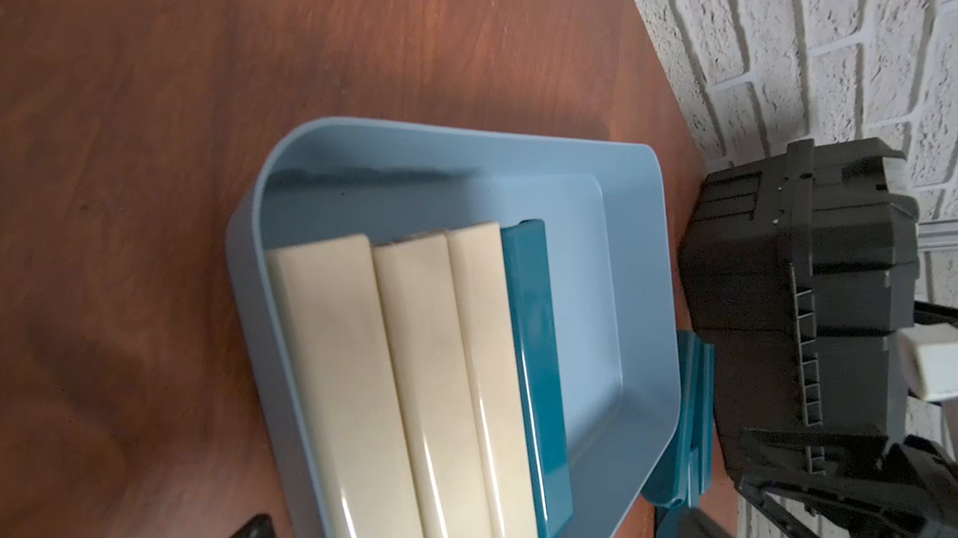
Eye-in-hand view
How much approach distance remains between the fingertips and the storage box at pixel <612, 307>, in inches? 8.2 in more.
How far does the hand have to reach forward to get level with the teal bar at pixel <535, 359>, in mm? Roughly 77 mm ahead of the tips.
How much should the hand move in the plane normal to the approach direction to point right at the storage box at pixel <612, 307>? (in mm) Go 98 mm to the right and 64 mm down.
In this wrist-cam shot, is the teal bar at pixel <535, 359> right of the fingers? yes
